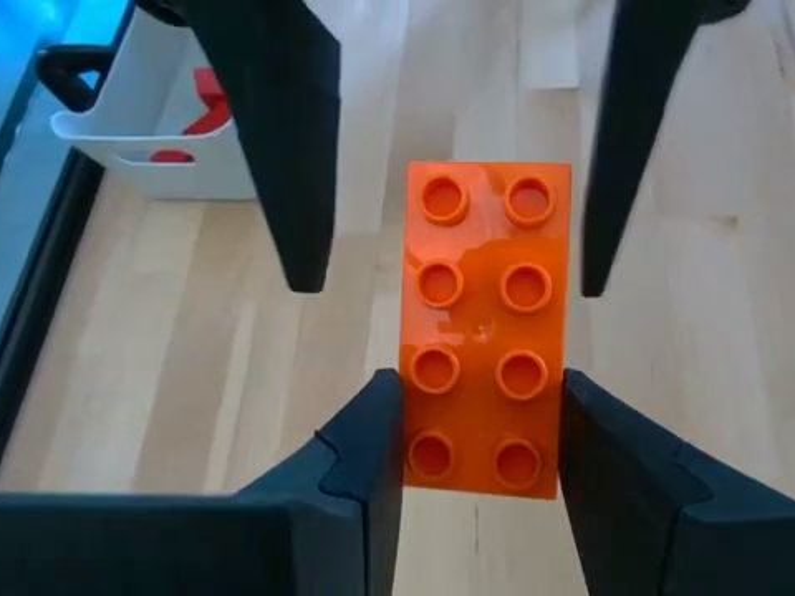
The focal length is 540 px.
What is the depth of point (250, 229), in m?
0.399
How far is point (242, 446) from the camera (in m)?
0.335
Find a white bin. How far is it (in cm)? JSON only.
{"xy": [148, 106], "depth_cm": 43.0}
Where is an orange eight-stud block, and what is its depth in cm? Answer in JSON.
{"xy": [486, 225], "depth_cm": 10.9}
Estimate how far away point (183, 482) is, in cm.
33.0
